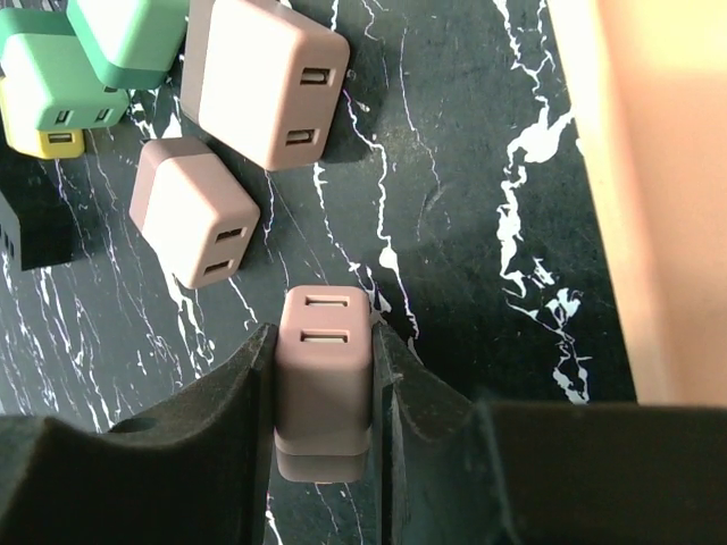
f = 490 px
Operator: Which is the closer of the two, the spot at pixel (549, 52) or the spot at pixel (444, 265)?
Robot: spot at pixel (549, 52)
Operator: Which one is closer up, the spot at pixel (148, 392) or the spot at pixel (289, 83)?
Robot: spot at pixel (289, 83)
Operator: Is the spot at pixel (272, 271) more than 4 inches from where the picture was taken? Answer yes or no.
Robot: yes
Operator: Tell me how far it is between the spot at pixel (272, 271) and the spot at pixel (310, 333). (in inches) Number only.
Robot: 2.6
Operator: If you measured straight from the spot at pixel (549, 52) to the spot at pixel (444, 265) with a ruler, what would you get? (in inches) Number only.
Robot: 2.3
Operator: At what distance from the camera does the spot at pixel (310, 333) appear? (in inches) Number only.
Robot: 5.2
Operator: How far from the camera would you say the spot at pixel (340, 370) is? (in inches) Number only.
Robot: 4.8
